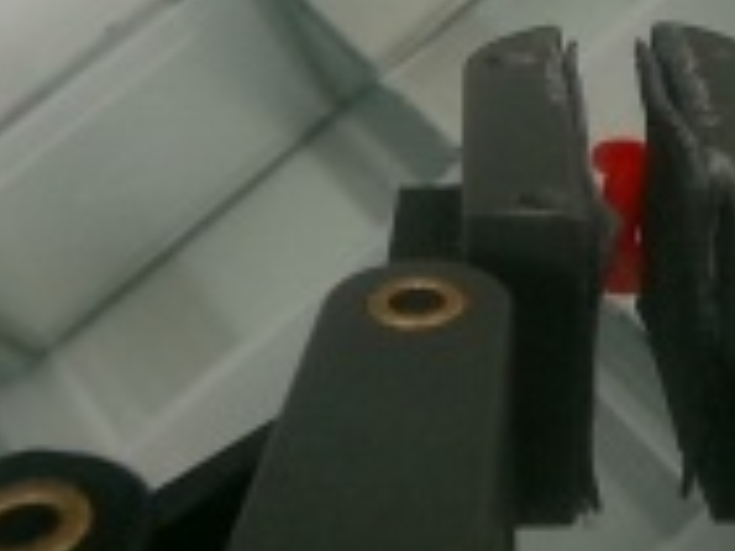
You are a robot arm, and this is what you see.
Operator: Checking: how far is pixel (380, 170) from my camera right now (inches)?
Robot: Around 7.3 inches.
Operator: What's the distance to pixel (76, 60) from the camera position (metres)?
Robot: The camera is 0.213 metres from pixel (76, 60).
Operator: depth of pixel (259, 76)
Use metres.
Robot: Close to 0.175 metres.
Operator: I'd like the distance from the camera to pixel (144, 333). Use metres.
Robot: I'd estimate 0.188 metres.
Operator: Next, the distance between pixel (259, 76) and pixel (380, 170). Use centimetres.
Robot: approx 2.5 centimetres
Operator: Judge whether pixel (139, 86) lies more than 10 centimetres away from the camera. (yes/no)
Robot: yes
